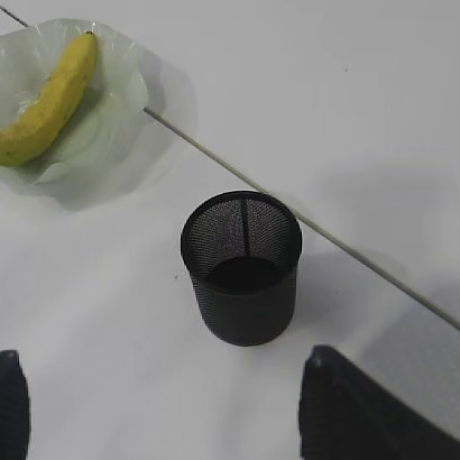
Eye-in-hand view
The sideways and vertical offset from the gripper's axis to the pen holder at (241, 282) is 7.5 centimetres right and 14.7 centimetres down.
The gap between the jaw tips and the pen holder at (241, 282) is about 35.4 centimetres.
